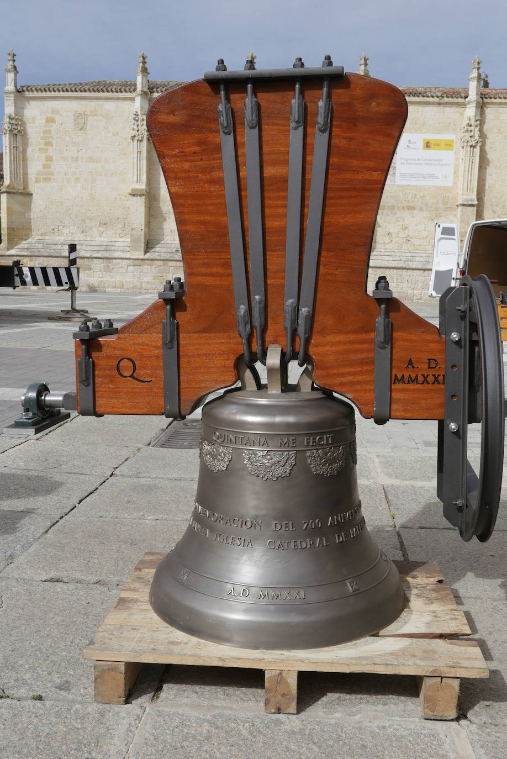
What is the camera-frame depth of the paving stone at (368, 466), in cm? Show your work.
Opposite edges: (363, 451), (367, 485)
True size across the view: about 24.1 cm
Size in pixels = sqrt((367 - 363)^2 + (485 - 451)^2) = 34 px
Focal length: about 680 px
Depth = focal length * true size / size in pixels = 680 * 24.1 / 34 = 482.0 cm
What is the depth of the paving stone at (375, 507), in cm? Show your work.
Opposite edges: (367, 482), (381, 529)
True size across the view: about 29.1 cm
Size in pixels = sqrt((381 - 367)^2 + (529 - 482)^2) = 49 px
Depth = focal length * true size / size in pixels = 680 * 29.1 / 49 = 403.8 cm
